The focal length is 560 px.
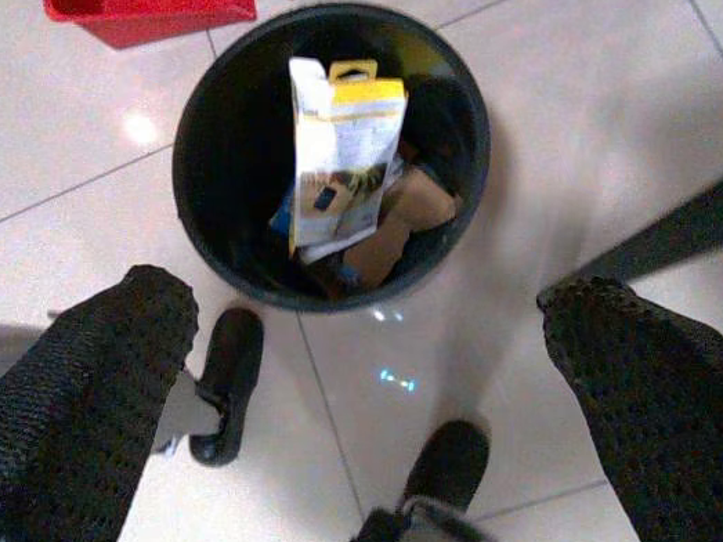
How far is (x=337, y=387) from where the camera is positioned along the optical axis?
66.2 centimetres

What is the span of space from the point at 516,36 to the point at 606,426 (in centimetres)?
67.7

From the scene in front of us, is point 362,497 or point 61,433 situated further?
point 362,497

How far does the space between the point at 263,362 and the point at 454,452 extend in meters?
0.247

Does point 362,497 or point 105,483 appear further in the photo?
point 362,497

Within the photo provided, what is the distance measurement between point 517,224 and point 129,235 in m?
0.492

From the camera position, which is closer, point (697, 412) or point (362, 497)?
point (697, 412)

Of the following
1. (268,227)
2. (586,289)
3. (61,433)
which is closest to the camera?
(61,433)

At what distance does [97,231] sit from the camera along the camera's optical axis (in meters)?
0.735

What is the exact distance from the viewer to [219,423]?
60.7cm

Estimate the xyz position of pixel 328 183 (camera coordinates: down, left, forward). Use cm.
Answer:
(-8.9, 3.4, 56.2)

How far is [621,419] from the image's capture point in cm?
8.6

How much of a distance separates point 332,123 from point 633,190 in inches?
14.06

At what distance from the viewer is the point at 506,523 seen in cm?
62.3

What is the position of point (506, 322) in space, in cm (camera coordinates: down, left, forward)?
(5.7, -16.2, 63.8)

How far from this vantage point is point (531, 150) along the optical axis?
65.3 cm

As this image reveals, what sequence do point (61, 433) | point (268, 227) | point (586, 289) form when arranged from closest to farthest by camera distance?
point (61, 433) < point (586, 289) < point (268, 227)

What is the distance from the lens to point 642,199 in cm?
63.8

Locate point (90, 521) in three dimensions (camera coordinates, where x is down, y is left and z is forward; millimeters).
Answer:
(31, 34, 69)

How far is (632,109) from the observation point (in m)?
0.647

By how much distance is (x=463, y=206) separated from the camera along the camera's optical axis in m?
0.451

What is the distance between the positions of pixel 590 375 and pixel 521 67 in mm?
649

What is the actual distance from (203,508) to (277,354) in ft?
0.663
